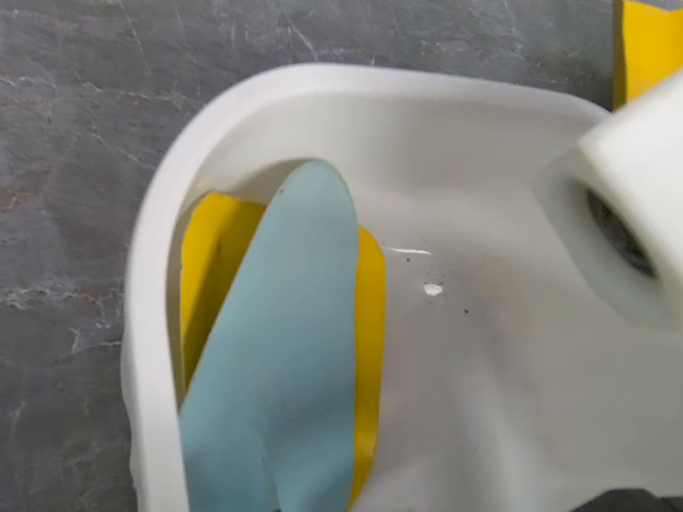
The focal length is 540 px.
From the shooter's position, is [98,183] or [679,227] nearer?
[679,227]

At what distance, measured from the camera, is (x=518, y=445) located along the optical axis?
20.3cm

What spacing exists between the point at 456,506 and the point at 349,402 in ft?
0.212

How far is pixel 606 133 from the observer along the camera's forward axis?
86mm

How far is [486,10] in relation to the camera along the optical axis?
27.9cm

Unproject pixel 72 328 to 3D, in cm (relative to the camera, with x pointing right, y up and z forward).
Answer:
(-7.3, -1.8, 13.3)

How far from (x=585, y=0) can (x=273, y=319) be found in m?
0.275

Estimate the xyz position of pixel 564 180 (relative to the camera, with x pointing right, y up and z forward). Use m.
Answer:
(0.032, 0.010, 0.094)

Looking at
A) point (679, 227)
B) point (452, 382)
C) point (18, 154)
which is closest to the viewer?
point (679, 227)

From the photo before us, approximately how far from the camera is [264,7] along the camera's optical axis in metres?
0.205

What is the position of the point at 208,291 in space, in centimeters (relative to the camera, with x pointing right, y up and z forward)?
(-3.0, -0.7, 11.7)

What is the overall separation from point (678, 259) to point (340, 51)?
0.163 m

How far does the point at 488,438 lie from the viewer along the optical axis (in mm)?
198

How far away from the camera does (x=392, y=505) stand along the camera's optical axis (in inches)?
6.67

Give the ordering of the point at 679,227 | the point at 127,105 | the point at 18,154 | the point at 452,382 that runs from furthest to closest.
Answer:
the point at 452,382, the point at 127,105, the point at 18,154, the point at 679,227

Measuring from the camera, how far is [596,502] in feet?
0.419

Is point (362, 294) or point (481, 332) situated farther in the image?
point (481, 332)

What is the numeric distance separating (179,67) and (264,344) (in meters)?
0.100

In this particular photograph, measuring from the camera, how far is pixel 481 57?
0.267 metres

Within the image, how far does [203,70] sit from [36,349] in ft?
0.338

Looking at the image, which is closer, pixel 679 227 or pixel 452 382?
pixel 679 227

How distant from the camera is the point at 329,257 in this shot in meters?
0.145

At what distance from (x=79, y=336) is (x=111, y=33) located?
0.303ft
